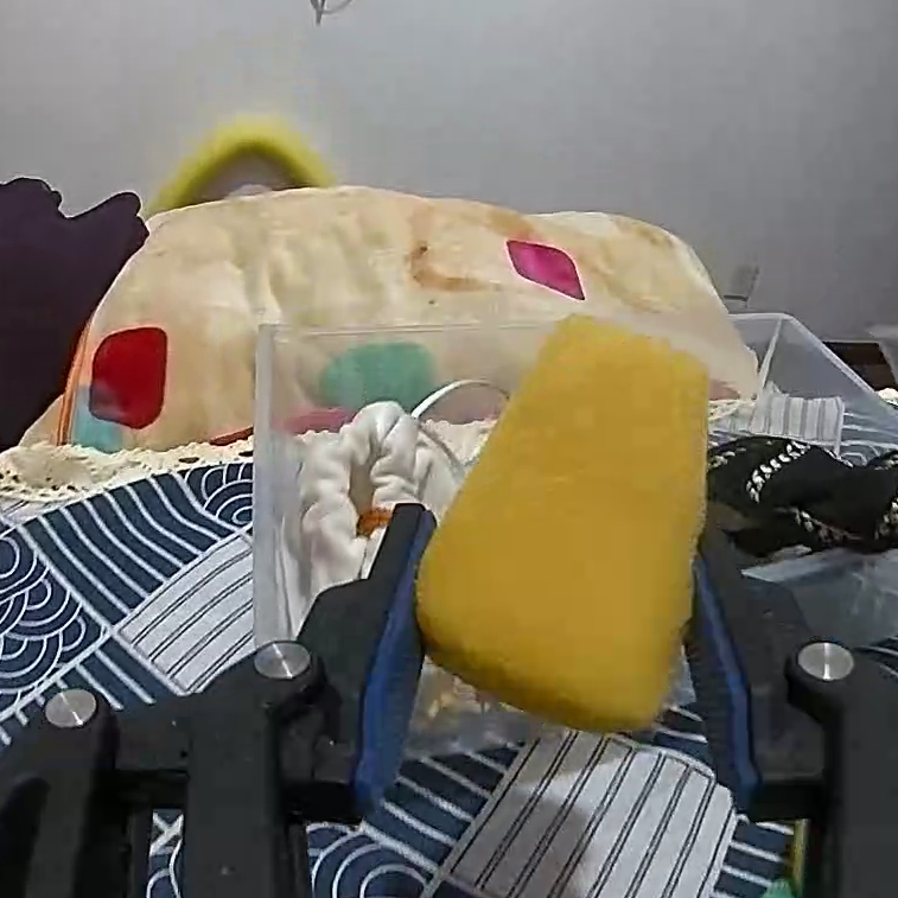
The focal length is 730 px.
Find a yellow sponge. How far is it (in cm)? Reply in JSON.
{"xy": [553, 577], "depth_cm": 9.9}
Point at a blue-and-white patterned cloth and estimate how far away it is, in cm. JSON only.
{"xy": [520, 892], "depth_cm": 16.9}
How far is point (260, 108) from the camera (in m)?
1.36
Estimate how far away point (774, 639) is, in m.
0.08
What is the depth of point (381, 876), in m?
0.17
